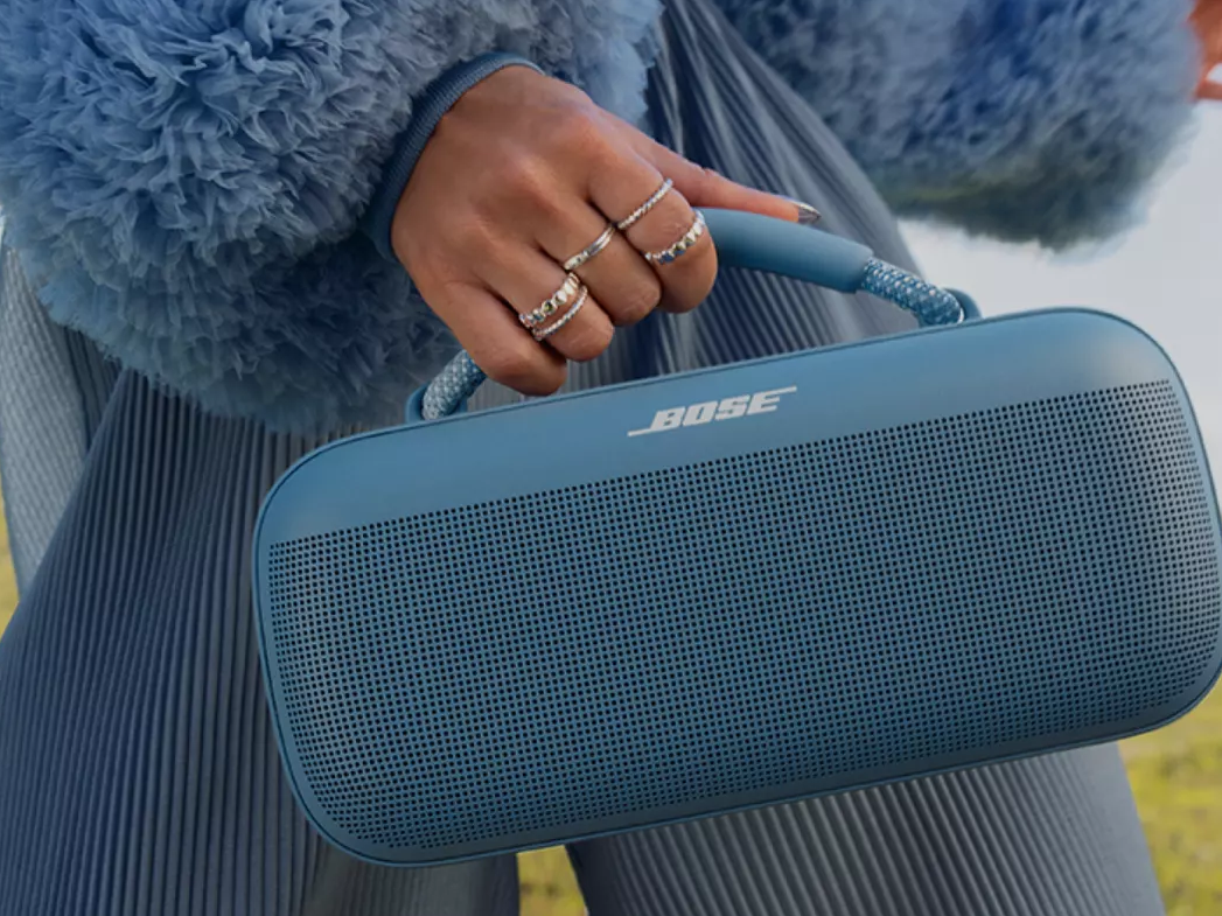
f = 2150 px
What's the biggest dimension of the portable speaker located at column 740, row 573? 25.1 cm
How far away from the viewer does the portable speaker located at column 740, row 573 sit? 55.8 cm
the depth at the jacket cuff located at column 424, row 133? 56.7 cm
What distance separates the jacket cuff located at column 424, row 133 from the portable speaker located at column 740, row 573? 14.2 cm
